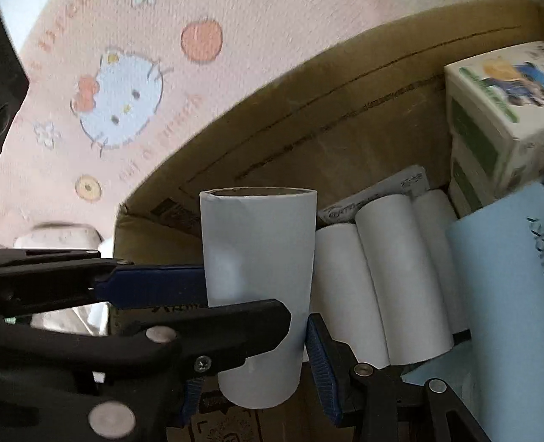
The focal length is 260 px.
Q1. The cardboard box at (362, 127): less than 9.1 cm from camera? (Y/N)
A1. N

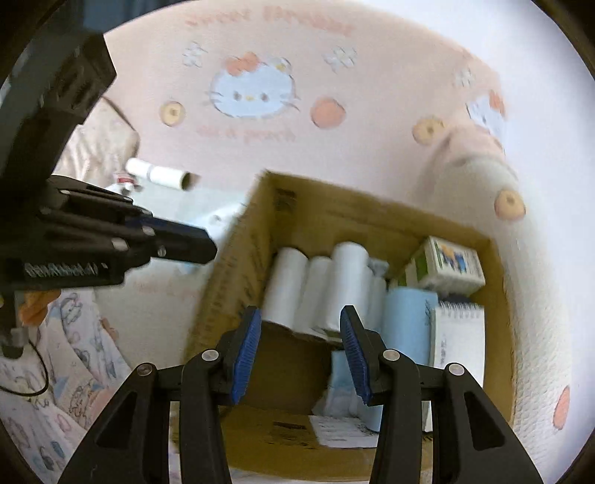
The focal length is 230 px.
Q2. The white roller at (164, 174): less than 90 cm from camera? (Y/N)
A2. Y

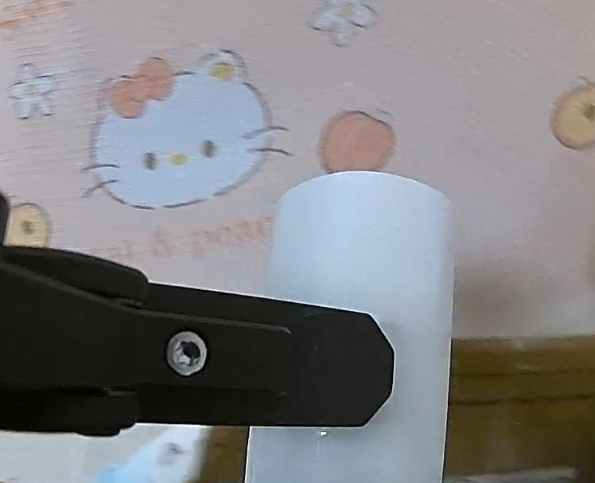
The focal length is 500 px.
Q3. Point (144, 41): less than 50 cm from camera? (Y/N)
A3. Y

